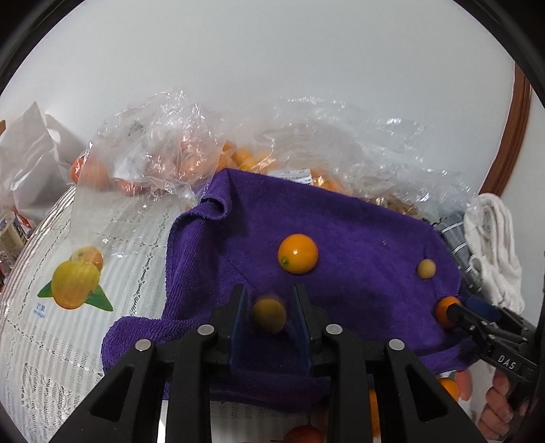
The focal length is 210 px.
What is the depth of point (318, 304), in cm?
16.1
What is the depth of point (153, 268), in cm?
15.4
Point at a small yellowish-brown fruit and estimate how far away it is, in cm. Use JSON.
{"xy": [267, 315], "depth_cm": 12.0}
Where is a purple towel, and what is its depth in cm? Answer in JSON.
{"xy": [340, 221], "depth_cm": 25.0}
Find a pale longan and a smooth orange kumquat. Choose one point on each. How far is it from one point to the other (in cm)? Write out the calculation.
Pale longan: pixel (426, 269), depth ~ 20.7 cm
Smooth orange kumquat: pixel (298, 253), depth ~ 16.6 cm
Gap across the image ~ 17.7 cm
Depth gap = 20.7 - 16.6 = 4.1 cm
Distance = sqrt(gap across the image**2 + depth gap**2) = sqrt(17.7**2 + 4.1**2) = 18.2 cm
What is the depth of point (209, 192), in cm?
18.1
